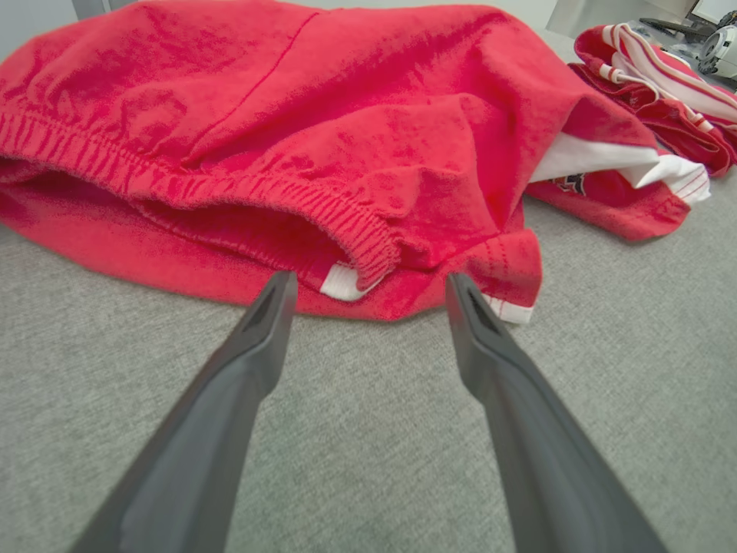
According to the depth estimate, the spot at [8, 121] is 0.107 m from the camera.
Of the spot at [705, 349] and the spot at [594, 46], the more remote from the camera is the spot at [594, 46].
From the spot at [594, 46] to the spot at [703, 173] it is 0.183 m.
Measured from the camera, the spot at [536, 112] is 0.156 m away.
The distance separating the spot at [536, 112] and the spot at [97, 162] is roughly 0.166 m.
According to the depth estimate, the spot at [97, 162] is 0.115 m from the camera.
